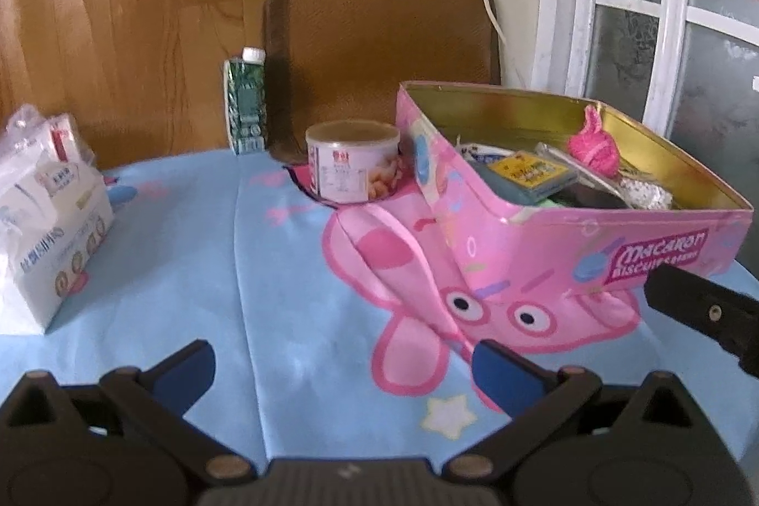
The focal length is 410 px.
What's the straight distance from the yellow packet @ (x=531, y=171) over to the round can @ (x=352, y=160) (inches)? ~6.1 inches
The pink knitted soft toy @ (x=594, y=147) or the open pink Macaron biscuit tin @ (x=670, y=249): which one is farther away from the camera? The pink knitted soft toy is the more distant one.
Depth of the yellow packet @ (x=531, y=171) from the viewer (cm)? Close to 32.6 centimetres.
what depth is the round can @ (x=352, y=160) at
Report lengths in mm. Its depth is about 339 millimetres.
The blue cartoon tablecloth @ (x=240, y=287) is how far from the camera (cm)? Close to 26.1 centimetres.
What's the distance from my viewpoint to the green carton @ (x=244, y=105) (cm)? The camera is 47.1 centimetres from the green carton @ (x=244, y=105).
